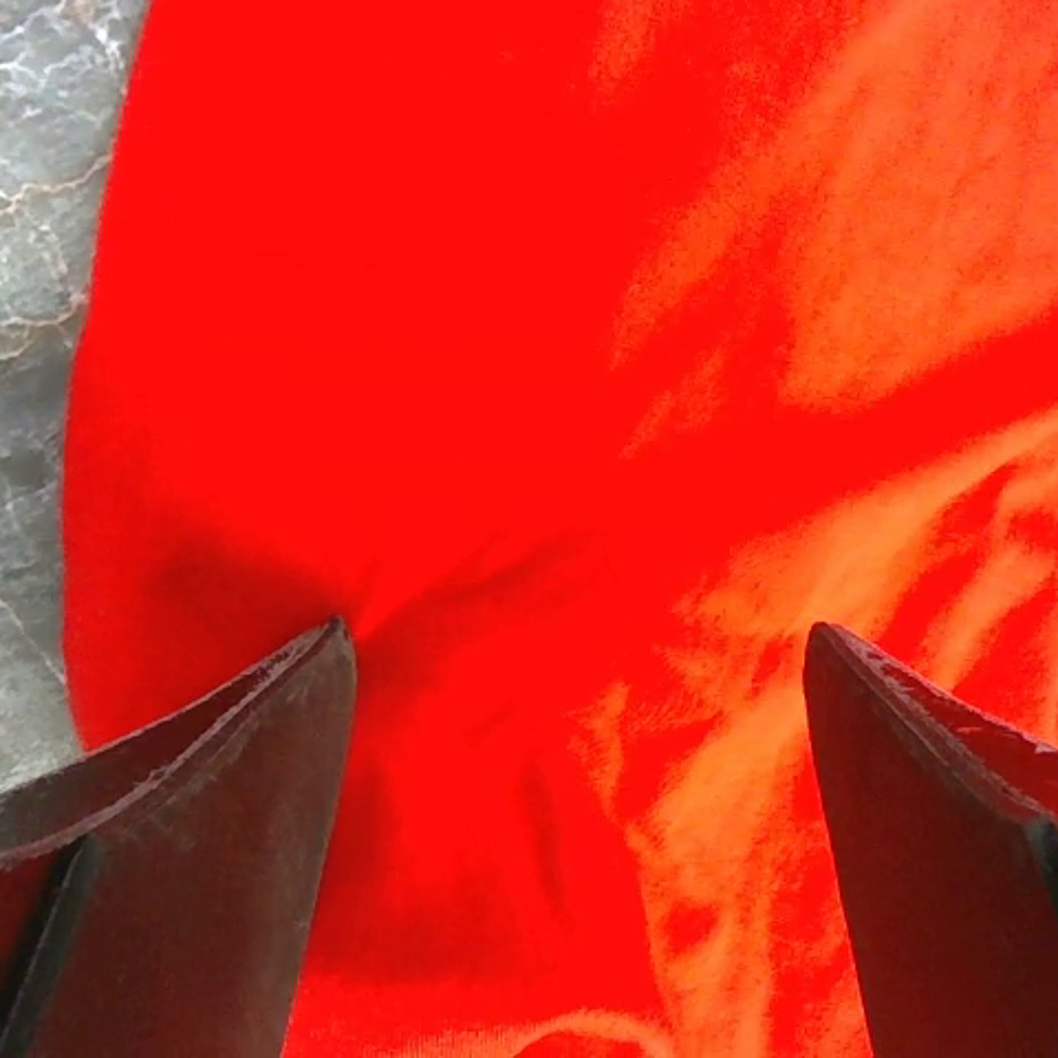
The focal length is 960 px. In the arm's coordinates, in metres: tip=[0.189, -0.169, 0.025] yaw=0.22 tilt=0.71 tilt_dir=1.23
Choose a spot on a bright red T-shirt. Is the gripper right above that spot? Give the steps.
Bright red T-shirt: at (668, 329)
Where the gripper would land: (543, 619)
Offset right in the picture ~ 0.022 m
Offset up in the picture ~ 0.047 m
Picture right, in the arm's axes = (cos(yaw), sin(yaw)) = (cos(0.22), sin(0.22)) = (0.976, 0.218)
Picture up, in the arm's axes = (-sin(yaw), cos(yaw)) = (-0.218, 0.976)
Move = offset right * picture right + offset up * picture up = 0.022 * (0.976, 0.218) + 0.047 * (-0.218, 0.976) = (0.011, 0.051) m
Target = tip + move = (0.189, -0.169) + (0.011, 0.051) = (0.200, -0.118) m
Length of the move = sqrt(0.011**2 + 0.051**2) = 0.052 m
Lined up (within 0.02 m)? 0.052 >= 0.02, so no
